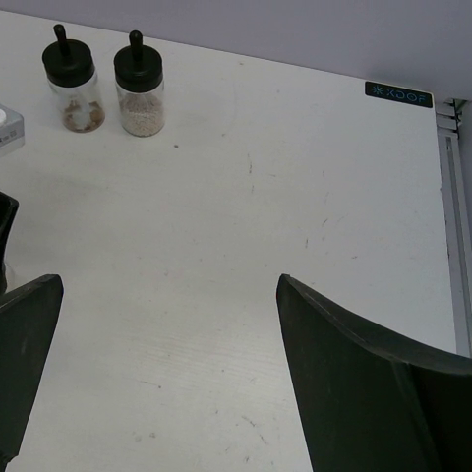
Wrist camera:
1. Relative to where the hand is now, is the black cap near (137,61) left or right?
Left, that's it.
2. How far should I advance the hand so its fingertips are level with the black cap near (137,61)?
About 39.1cm along the axis.
